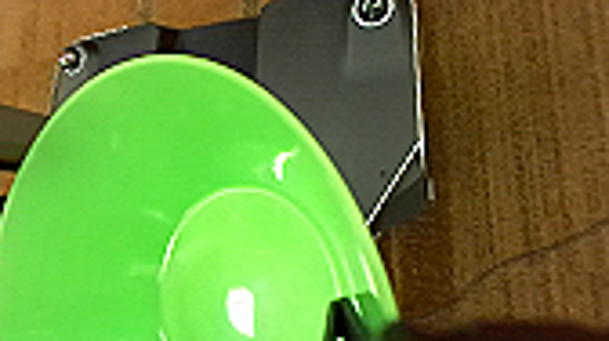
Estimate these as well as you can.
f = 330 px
Camera distance of the shallow green bowl at (190, 208)? (Unit: cm) Round it. Answer in JSON.
Answer: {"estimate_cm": 19}
Does the gap between the lens and the point at (30, 321) exceed 40cm? Answer in JSON.
Answer: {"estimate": false}
dist the point at (273, 30) to the shallow green bowl at (190, 208)? (Unit: cm) Round it. Answer in JSON.
Answer: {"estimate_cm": 37}
Let me check the distance from the point at (248, 161) to the point at (179, 16). (Unit: cm) Round it. Answer in JSON.
Answer: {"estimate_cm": 86}
Give me the difference in range between the point at (454, 266) and the point at (273, 30), the first being farther. (Unit: cm) Round it. Answer in JSON.
Answer: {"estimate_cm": 14}
If I'm looking through this camera, how far away is the point at (179, 16)? (Unit: cm) Round it. Answer in JSON.
Answer: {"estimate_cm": 87}
What's the length of the vector from the point at (30, 321) to the point at (27, 252)? (Unit: cm) Round it. Answer in JSON.
Answer: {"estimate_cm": 4}
